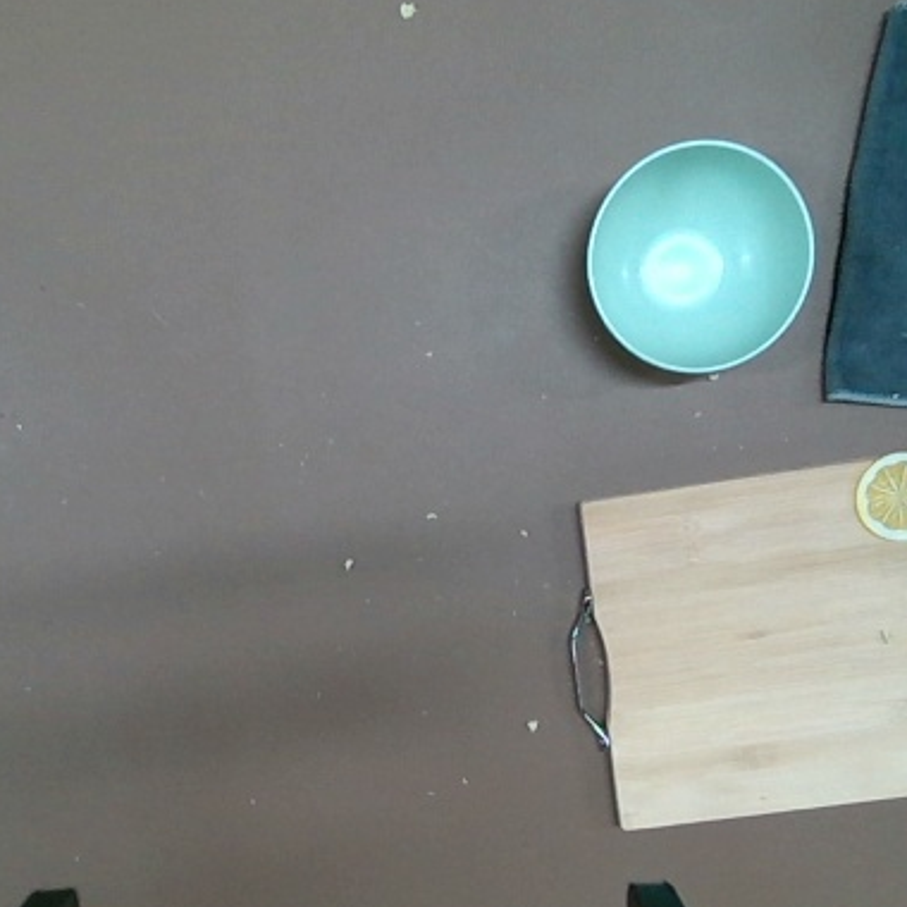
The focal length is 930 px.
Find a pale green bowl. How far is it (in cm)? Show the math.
Position in the image: (702, 244)
Edges: (700, 142), (700, 373)
Apparent span = 373 − 142 = 231 px
Physical span ≈ 13.8 cm
Depth = focal length × physical span / apparent span = 930 × 13.8 / 231 = 55.6 cm
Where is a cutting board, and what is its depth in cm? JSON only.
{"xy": [781, 643], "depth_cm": 62.5}
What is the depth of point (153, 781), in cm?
68.0
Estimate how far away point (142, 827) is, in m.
0.687
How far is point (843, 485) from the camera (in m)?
0.605
